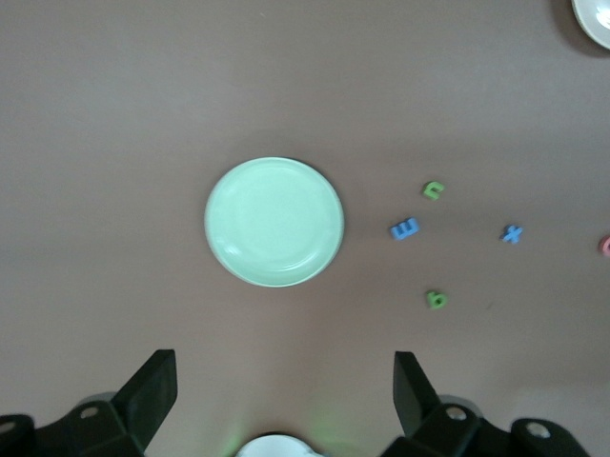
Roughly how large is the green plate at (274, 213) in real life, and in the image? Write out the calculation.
Real span ~ 20.2 cm
Edge pixels: (205, 222), (342, 222)
Apparent span = 342 - 205 = 137 px
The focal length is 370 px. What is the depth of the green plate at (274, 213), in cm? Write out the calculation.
Depth = focal length * real span / apparent span = 370 * 20.2 / 137 = 54.6 cm
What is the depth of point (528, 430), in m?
0.095
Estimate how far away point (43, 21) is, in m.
0.487
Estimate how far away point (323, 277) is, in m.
0.601
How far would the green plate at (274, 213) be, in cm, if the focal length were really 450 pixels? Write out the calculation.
Depth = focal length * real span / apparent span = 450 * 20.2 / 137 = 66.4 cm
